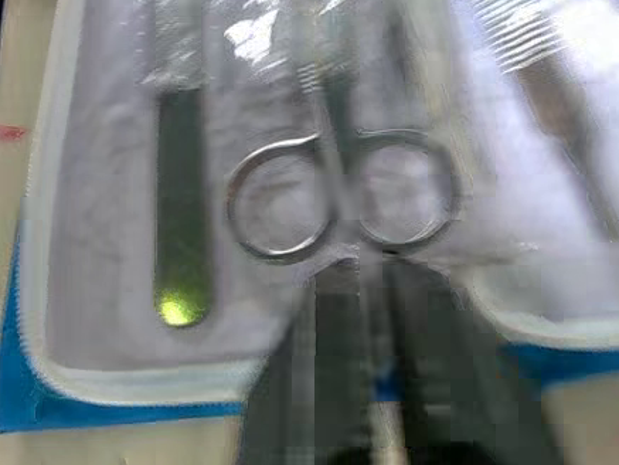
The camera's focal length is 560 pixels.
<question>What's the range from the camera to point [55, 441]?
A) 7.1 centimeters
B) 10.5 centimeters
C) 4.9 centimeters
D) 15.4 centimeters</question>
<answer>B) 10.5 centimeters</answer>
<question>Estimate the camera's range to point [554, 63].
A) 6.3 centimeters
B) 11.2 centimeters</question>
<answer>B) 11.2 centimeters</answer>
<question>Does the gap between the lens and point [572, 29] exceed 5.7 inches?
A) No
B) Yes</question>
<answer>A) No</answer>
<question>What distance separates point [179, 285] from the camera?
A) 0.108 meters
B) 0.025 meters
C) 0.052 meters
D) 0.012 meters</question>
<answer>A) 0.108 meters</answer>
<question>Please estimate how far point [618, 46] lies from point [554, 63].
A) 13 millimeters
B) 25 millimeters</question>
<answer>A) 13 millimeters</answer>
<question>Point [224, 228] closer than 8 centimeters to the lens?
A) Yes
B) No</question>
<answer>B) No</answer>
